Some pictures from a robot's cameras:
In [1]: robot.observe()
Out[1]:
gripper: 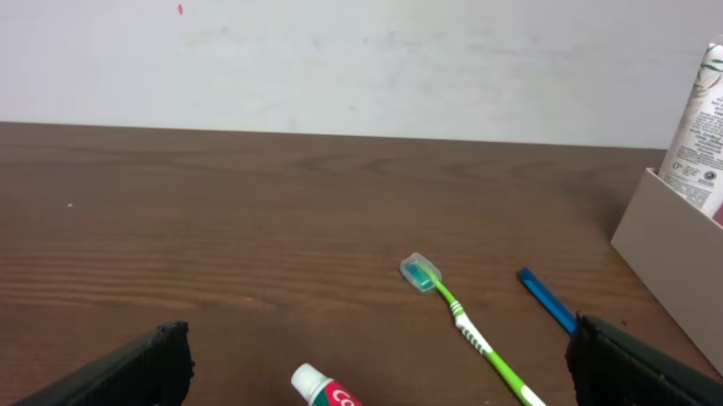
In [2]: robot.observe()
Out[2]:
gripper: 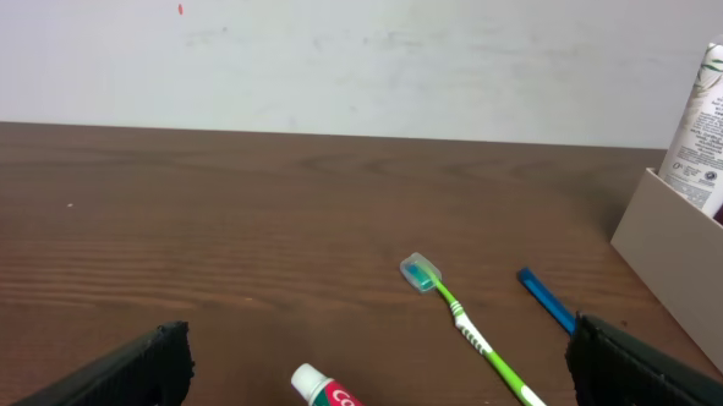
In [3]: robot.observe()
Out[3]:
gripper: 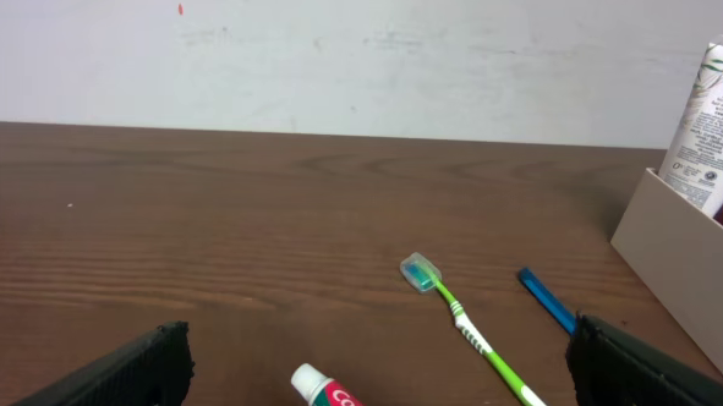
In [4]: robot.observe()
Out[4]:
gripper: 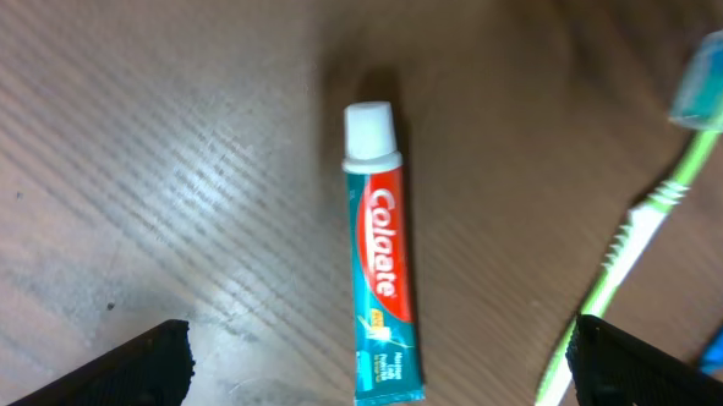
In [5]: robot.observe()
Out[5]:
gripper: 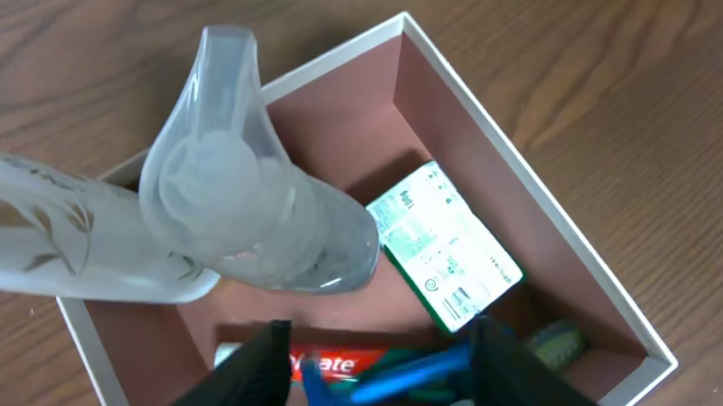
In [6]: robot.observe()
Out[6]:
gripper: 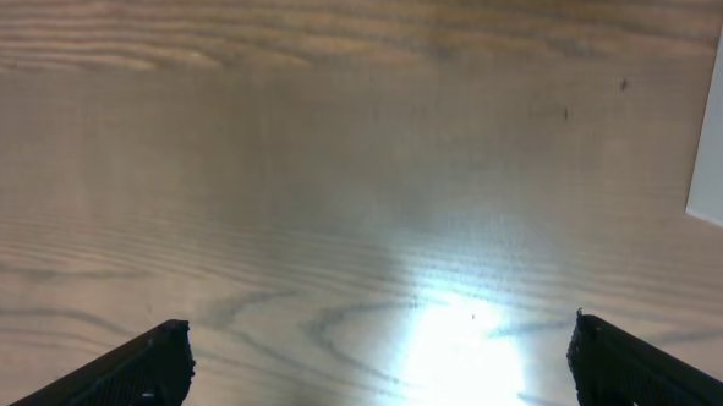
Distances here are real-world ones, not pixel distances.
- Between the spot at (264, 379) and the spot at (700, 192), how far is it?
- 363 millimeters
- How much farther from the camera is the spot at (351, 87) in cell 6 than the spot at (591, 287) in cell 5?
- 123 millimeters
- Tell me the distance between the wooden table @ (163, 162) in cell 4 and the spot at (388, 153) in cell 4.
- 90 millimeters
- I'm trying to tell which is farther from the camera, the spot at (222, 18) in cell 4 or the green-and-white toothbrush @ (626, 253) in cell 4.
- the green-and-white toothbrush @ (626, 253) in cell 4
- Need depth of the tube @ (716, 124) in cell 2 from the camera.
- 312 millimeters
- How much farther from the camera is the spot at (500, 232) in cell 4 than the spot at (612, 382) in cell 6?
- 108 millimeters
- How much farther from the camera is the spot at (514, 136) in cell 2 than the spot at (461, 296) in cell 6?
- 321 millimeters
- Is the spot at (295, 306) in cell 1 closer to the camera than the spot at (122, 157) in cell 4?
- no
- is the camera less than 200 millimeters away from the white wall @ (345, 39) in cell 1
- no
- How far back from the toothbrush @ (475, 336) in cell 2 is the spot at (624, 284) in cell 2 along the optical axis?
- 68 millimeters
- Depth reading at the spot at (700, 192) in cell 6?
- 246 millimeters
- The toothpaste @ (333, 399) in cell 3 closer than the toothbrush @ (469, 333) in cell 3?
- yes
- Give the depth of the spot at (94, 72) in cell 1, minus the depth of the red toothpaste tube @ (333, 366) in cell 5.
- 334 millimeters
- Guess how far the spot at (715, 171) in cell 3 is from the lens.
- 318 millimeters
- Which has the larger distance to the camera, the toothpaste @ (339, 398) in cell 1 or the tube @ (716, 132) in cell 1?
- the tube
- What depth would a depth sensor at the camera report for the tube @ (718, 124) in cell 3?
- 311 millimeters
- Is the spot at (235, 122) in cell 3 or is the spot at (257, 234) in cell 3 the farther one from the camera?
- the spot at (235, 122) in cell 3
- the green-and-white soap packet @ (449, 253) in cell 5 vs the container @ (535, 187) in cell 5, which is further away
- the green-and-white soap packet
